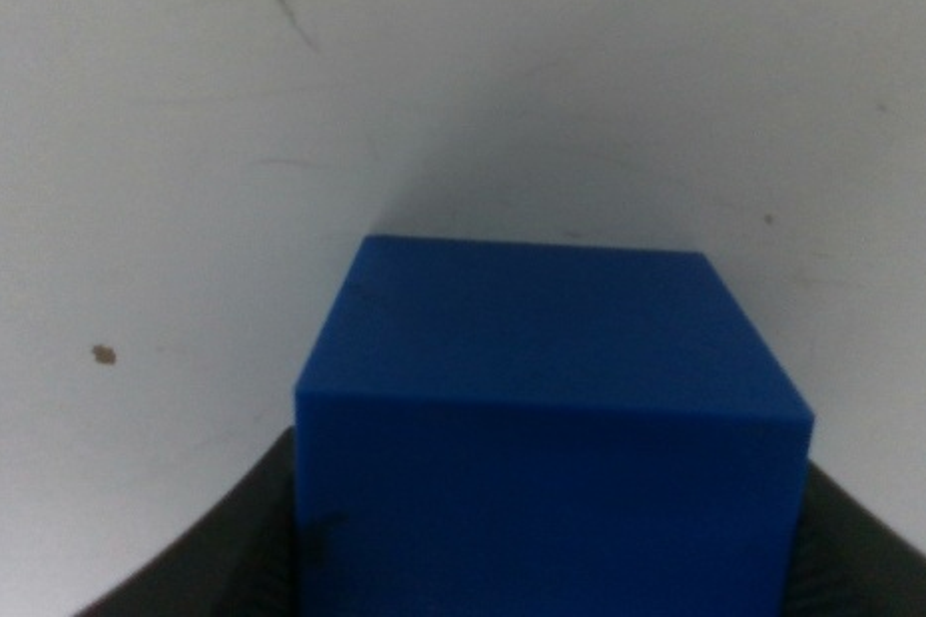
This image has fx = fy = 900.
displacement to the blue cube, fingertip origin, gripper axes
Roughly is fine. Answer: right: 0 inches / up: 1 inch / back: 1 inch
